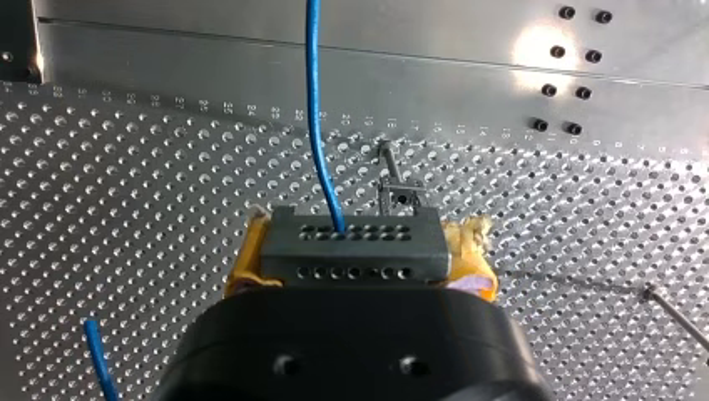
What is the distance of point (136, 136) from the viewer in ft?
1.419

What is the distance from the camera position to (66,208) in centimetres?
45.6

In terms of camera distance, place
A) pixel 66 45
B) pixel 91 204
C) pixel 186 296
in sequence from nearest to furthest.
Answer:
pixel 66 45 < pixel 91 204 < pixel 186 296

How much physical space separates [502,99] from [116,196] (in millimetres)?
351

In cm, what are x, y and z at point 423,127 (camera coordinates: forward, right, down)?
(43.4, 6.2, -6.9)

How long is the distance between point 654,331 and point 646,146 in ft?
0.667

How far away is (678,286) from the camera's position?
1.631ft

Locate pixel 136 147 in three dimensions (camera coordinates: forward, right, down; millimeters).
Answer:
(436, -188, -51)

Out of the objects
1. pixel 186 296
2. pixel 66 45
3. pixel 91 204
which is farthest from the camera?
pixel 186 296

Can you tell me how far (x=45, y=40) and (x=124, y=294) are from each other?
0.238 m

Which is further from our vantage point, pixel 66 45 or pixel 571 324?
pixel 571 324

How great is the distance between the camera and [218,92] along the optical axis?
419 mm

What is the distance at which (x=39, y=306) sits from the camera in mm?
494

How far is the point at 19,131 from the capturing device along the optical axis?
429mm

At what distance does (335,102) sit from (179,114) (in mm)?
132

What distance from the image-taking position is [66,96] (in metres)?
0.418

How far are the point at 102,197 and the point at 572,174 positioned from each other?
1.390 feet

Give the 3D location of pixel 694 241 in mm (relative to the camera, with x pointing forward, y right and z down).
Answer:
(481, 328, 33)

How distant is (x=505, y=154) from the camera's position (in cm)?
44.4

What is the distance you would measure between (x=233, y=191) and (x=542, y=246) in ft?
0.968

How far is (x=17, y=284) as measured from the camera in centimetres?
48.6

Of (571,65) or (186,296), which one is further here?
(186,296)

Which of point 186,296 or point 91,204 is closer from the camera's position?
point 91,204
